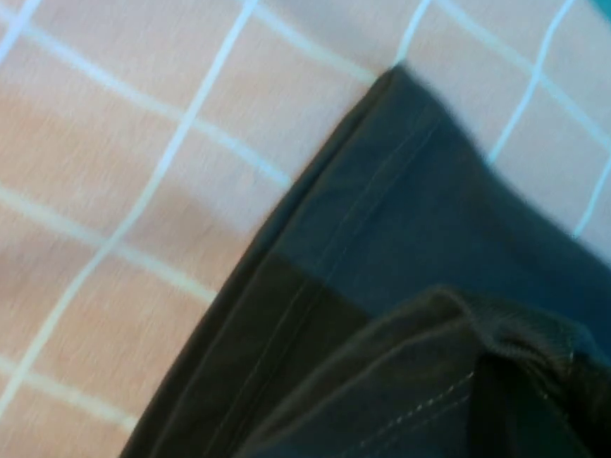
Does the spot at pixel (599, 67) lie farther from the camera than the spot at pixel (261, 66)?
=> yes
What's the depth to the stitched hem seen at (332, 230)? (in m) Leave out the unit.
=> 0.193
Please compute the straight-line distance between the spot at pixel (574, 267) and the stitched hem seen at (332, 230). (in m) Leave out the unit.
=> 0.102
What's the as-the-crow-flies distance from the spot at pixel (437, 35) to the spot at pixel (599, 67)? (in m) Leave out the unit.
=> 0.073
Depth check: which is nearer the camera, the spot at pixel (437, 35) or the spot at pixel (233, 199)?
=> spot at pixel (233, 199)
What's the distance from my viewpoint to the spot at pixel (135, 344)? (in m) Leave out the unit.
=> 0.172
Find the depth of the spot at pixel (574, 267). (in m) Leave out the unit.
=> 0.237
